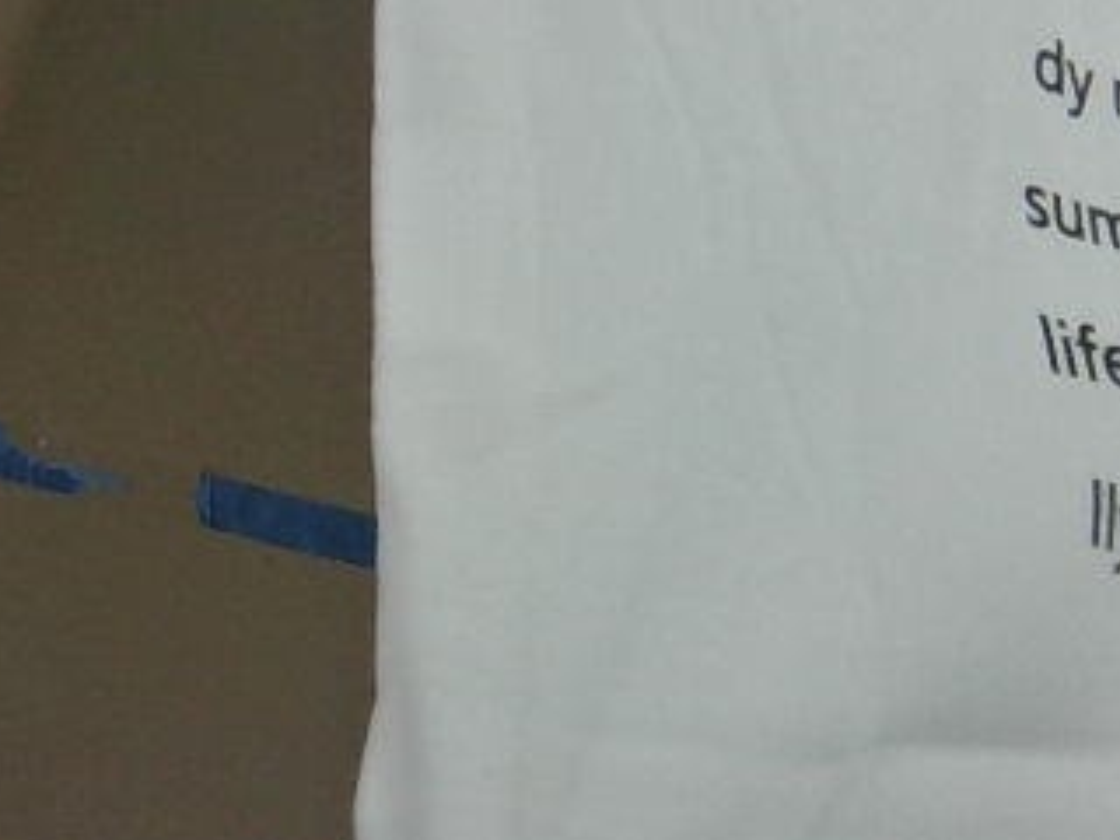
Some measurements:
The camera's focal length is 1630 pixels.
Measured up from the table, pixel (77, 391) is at 0.0 in.
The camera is 11.6 in above the table.
